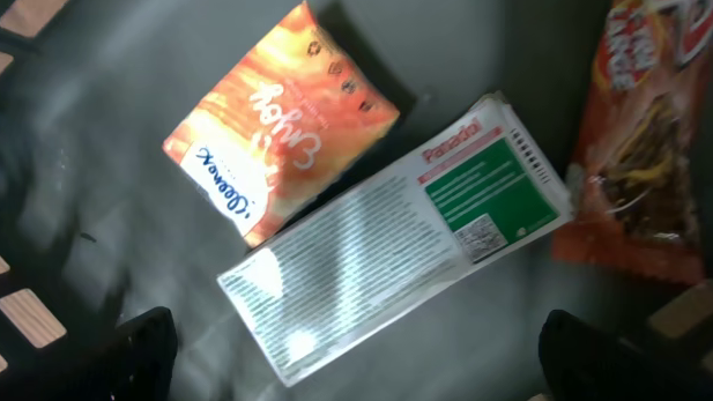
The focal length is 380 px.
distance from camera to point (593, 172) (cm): 14.0
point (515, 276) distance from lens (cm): 15.6
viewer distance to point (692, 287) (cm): 14.2
